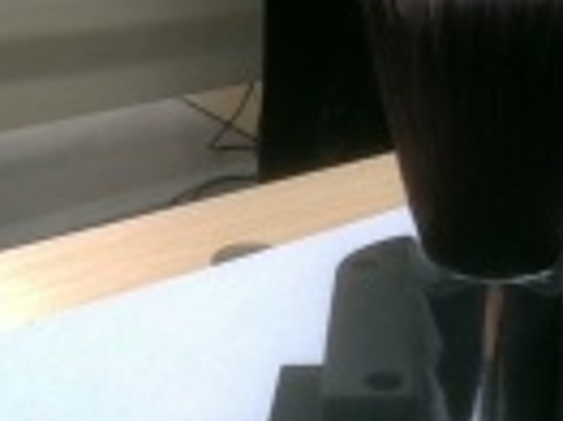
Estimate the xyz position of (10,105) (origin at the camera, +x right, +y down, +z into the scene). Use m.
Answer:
(-0.465, -0.181, 1.703)

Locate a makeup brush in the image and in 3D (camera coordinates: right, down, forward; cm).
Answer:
(504, 66), at (1.8, -1.2, 7.5)

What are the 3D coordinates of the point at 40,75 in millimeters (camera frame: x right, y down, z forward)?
(-416, -236, 1715)

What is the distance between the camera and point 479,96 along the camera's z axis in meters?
0.076

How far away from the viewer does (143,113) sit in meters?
2.214

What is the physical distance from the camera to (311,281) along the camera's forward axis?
20.76 inches

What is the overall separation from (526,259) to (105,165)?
2023mm

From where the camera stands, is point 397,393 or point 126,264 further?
point 126,264

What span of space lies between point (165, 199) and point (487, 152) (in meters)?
1.996

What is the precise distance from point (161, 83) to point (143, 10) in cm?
15.5

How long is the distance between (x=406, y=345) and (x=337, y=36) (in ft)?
4.963

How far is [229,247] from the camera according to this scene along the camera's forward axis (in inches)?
23.43

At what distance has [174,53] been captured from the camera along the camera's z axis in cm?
189.4

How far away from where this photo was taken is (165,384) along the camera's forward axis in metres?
0.437

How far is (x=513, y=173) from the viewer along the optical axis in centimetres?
8.0

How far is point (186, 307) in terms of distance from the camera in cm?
49.5

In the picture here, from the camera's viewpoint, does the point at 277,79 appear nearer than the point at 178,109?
Yes

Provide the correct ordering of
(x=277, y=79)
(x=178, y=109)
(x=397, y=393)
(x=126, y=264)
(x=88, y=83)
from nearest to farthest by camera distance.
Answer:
(x=397, y=393)
(x=126, y=264)
(x=277, y=79)
(x=88, y=83)
(x=178, y=109)
